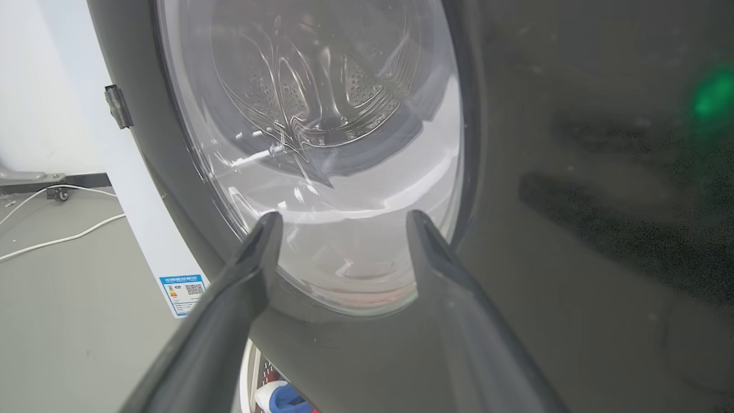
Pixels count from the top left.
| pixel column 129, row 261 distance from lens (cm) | 73.1 |
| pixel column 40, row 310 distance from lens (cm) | 60.6 |
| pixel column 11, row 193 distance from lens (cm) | 90.1 |
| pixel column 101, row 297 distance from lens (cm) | 64.4 |
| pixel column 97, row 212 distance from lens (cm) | 87.7 |
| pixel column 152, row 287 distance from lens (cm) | 67.0 |
